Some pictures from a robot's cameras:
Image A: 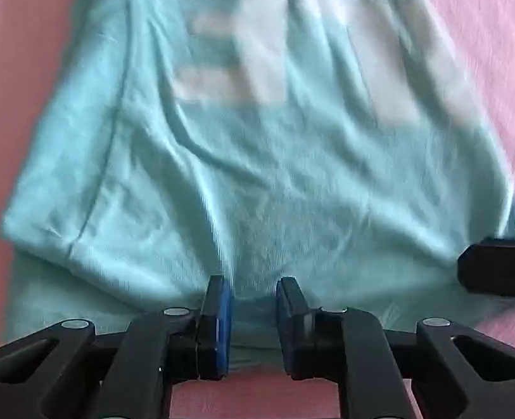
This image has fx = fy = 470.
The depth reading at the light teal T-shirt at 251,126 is 7 in.
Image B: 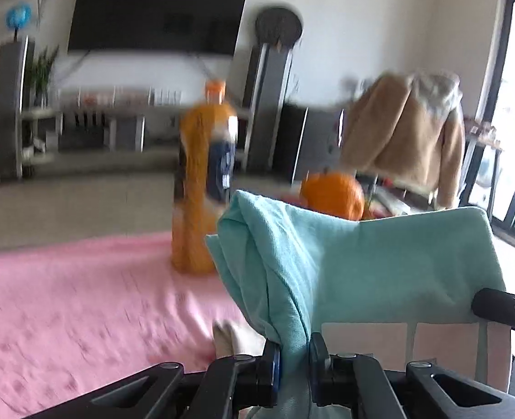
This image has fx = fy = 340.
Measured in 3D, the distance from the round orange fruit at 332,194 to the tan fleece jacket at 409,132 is 46 in.
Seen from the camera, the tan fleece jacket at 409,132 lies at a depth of 57 in.
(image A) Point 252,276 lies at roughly 5 in from the camera.
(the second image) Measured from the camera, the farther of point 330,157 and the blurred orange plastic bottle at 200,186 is point 330,157.
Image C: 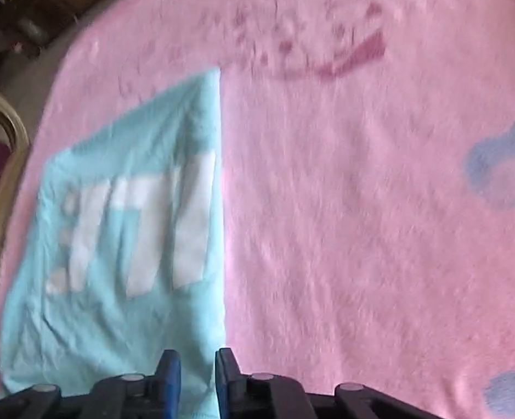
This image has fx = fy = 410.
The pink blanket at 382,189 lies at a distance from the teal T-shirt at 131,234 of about 6 in.
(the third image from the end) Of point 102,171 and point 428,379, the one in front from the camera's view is point 428,379.
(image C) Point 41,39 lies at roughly 83 in from the camera.
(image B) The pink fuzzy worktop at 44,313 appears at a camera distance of 14 in.
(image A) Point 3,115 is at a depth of 7 in.
